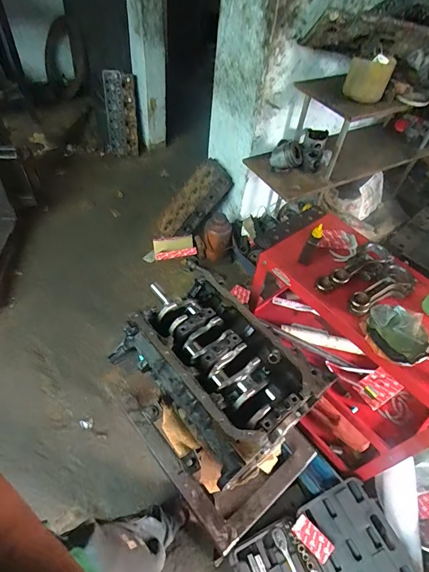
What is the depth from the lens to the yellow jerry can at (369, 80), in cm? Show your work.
Edges: (343, 95), (395, 59)
True size across the line of sight ≈ 23.9 cm
Size in the image = √((395 - 343)² + (95 - 59)²) = 63 px
Focal length ≈ 350 px
Distance from the camera = focal length · true size / size in the image = 350 · 23.9 / 63 = 132.8 cm
